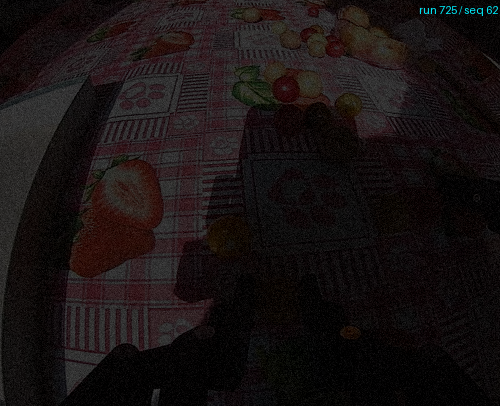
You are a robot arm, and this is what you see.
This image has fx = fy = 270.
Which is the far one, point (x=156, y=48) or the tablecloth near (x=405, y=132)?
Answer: Point (x=156, y=48)
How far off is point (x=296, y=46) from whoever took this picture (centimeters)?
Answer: About 26.4cm
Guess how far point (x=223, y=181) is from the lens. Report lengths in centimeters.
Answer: About 16.2cm
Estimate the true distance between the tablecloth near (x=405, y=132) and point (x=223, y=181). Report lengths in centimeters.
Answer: About 16.0cm
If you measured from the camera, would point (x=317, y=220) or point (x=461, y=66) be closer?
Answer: Point (x=317, y=220)
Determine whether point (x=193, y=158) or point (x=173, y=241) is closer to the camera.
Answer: Point (x=173, y=241)
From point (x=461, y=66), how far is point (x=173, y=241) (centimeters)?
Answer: About 49.0cm
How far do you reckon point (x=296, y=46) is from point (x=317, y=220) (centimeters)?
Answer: About 22.3cm
